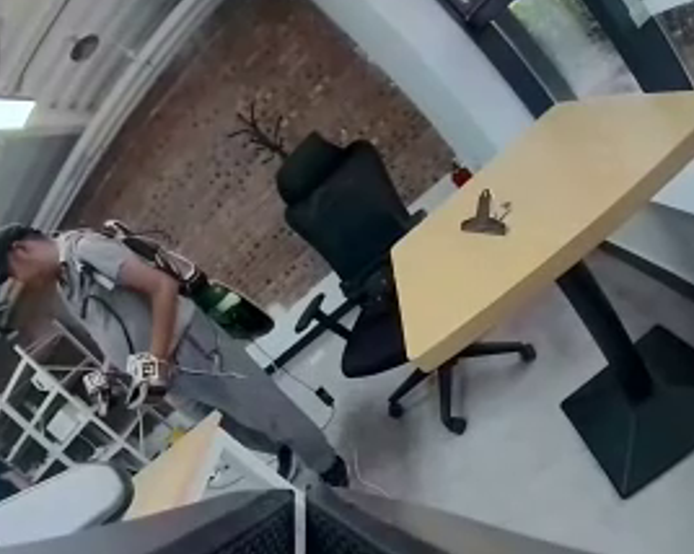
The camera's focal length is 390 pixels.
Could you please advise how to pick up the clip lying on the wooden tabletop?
Please grasp the clip gently by its raised upper part and lift it straight up from the table.
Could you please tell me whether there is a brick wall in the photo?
Yes, there is.
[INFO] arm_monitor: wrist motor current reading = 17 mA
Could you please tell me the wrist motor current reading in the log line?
The wrist motor current reading is 17 mA.
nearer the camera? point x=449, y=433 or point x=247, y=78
point x=449, y=433
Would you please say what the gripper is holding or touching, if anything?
The gripper does not appear to be holding or touching anything.
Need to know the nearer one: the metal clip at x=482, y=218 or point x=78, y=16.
the metal clip at x=482, y=218
